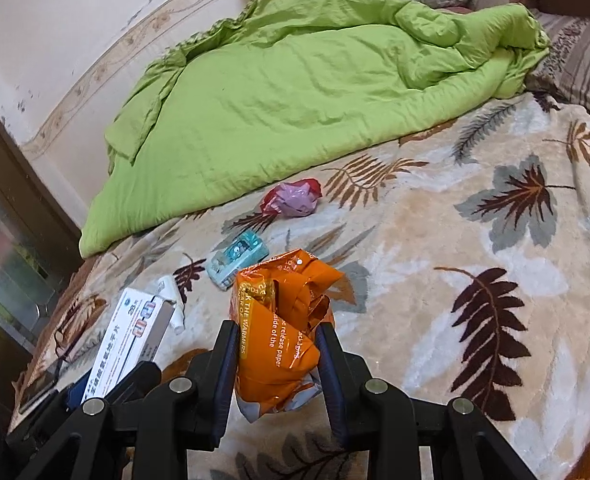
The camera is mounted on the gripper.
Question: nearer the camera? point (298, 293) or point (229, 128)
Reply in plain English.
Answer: Looks like point (298, 293).

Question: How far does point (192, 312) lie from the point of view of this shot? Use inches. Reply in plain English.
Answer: Estimated at 13.3 inches.

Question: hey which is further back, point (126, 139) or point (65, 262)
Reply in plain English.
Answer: Looks like point (65, 262).

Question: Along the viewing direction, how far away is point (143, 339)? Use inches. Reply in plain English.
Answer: Depth: 6.2 inches.

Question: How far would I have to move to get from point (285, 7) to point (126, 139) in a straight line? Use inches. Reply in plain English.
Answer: The distance is about 20.7 inches.

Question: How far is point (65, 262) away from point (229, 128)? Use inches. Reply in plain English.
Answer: Roughly 37.2 inches in a straight line.

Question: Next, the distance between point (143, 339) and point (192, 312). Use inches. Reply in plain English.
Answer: Looks like 7.3 inches.

